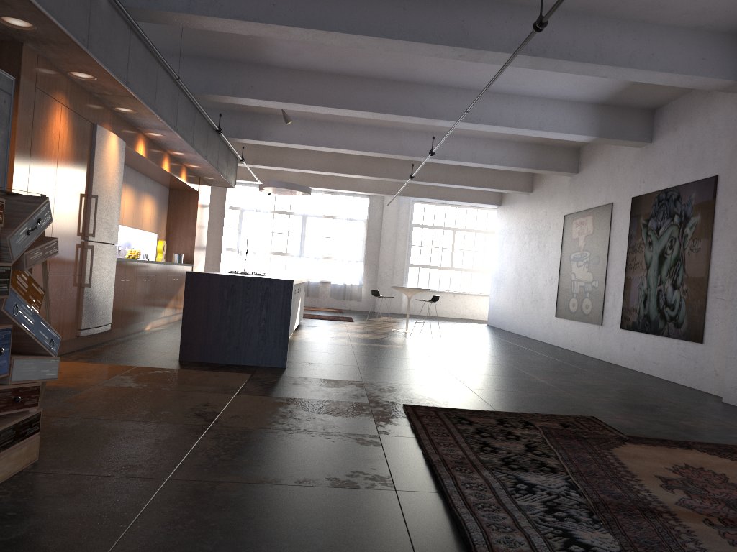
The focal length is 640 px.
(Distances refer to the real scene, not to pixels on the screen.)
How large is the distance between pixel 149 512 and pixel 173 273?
8604 mm

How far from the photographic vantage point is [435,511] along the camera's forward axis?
292 cm

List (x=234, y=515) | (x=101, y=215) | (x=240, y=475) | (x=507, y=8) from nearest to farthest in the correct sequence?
(x=234, y=515)
(x=240, y=475)
(x=507, y=8)
(x=101, y=215)

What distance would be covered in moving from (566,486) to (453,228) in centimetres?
1819

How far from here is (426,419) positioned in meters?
4.80

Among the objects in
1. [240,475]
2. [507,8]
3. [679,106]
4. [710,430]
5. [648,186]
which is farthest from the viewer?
[648,186]

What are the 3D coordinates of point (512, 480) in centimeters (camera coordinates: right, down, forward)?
(62, 102, 340)

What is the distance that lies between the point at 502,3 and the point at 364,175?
8752 millimetres

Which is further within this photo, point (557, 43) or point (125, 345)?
point (125, 345)

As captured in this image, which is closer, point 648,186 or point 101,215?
point 101,215

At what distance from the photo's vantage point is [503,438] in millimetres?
4415

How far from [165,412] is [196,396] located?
64 cm

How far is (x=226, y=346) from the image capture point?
22.5 ft

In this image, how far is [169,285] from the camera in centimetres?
1053

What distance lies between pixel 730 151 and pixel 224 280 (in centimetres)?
617

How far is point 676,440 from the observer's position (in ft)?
15.8

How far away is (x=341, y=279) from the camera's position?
805 inches

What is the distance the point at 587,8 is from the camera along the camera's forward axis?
647 centimetres

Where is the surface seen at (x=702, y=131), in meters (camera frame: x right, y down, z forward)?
(4.03, -2.09, 8.39)

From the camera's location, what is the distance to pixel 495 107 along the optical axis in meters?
9.46

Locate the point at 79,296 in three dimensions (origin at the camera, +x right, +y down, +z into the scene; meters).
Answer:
(-3.35, 0.07, 6.76)

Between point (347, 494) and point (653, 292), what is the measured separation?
7451 millimetres
